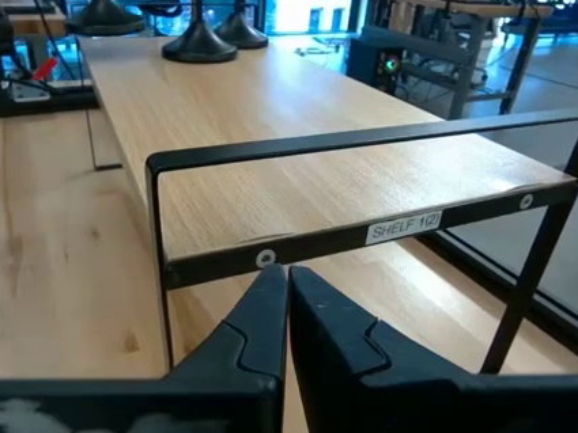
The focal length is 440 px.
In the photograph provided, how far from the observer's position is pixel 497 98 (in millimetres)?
2898

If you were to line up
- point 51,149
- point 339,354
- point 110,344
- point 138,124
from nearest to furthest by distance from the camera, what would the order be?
point 339,354
point 138,124
point 110,344
point 51,149

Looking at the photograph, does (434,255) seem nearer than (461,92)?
Yes

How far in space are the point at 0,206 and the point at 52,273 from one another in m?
0.14

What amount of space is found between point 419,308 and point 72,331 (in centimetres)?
25.8

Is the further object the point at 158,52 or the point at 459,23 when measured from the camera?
the point at 459,23

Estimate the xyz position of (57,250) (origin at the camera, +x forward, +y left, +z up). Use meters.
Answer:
(0.371, 0.202, -0.030)

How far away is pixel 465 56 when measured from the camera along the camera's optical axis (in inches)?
114.53

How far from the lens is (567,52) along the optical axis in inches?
156.42

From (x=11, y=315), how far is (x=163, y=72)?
0.22 metres

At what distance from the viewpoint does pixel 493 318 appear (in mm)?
352

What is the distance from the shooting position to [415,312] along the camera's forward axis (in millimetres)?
350

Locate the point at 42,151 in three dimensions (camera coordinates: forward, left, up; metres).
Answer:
(0.540, 0.315, 0.084)

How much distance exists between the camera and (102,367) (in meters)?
0.28

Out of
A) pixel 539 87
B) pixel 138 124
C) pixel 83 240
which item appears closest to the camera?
pixel 138 124

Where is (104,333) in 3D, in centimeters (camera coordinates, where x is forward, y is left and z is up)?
(29.9, 12.9, -8.2)

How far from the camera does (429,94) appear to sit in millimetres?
3336

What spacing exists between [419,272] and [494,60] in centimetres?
318.4

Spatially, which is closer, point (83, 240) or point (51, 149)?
point (83, 240)

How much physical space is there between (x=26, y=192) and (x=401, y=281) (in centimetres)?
39.1

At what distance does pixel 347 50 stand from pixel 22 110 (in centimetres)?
318.7

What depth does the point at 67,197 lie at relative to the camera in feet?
1.47

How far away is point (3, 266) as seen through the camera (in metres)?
0.35
